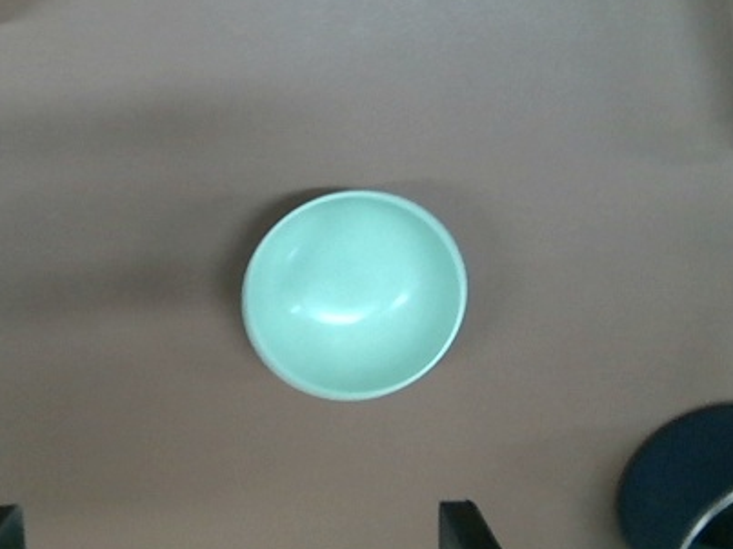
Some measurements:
Q1. With a tolerance of 30 mm, is the gripper pointed at the green bowl near (357, 295)?
A1. no

Q2. How much farther forward along the approach axis is the green bowl near (357, 295) than the fingertips?
A2. 308 mm

